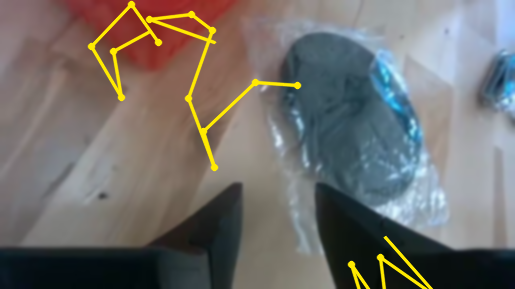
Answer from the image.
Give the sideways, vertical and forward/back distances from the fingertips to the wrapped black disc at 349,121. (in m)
0.037 to the right, then 0.022 up, then 0.036 forward
